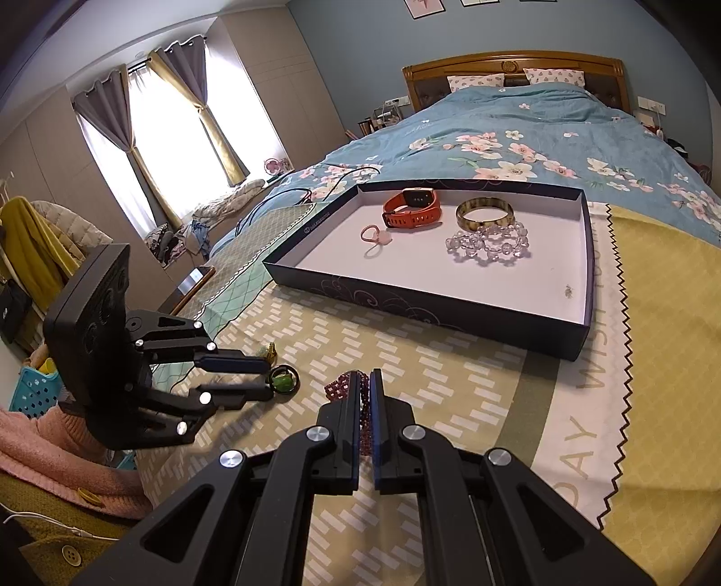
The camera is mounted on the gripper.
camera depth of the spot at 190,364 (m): 0.257
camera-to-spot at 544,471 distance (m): 0.096
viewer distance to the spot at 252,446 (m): 0.165
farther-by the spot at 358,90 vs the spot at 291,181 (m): 1.036
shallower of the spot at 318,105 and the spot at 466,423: spot at 466,423
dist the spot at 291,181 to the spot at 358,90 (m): 1.955
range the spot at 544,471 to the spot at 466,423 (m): 0.052
